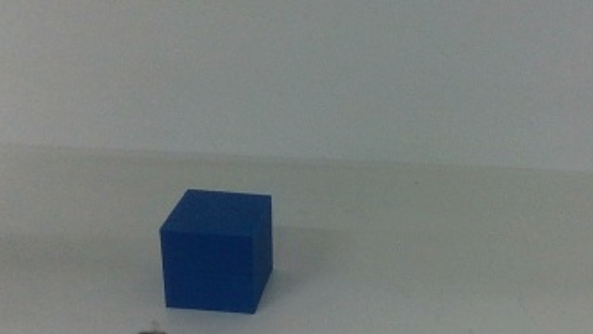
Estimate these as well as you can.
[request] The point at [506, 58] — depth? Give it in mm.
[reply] 603 mm
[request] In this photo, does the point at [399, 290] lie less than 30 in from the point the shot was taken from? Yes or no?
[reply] Yes
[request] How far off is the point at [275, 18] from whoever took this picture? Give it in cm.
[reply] 60.9 cm
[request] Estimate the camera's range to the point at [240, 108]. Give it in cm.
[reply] 64.1 cm
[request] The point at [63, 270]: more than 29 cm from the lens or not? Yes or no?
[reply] Yes
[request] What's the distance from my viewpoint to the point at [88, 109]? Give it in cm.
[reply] 65.5 cm
